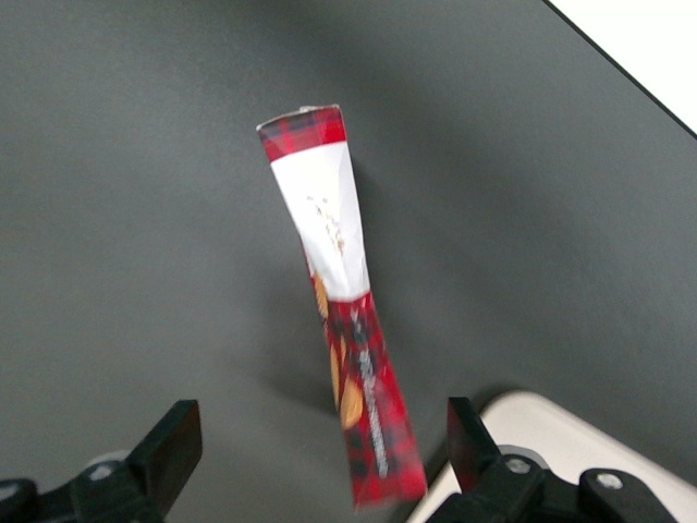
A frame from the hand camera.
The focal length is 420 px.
How long is a straight line from the fingertips to the cookie box seen at column 343, row 316?
57 millimeters.
Give me the fingertip distance to the cream tray seen at column 560, row 437.
261 millimeters.
